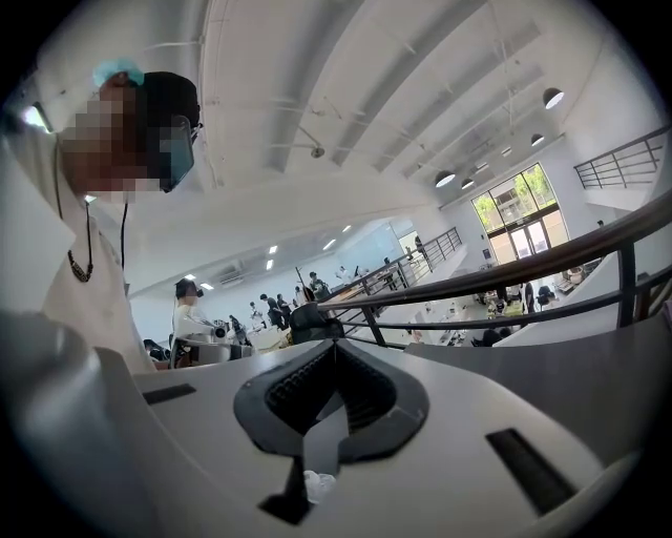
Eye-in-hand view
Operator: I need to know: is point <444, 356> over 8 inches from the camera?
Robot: Yes
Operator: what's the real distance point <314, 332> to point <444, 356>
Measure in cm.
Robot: 80.2 centimetres
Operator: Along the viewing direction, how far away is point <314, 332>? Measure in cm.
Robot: 104.5 centimetres
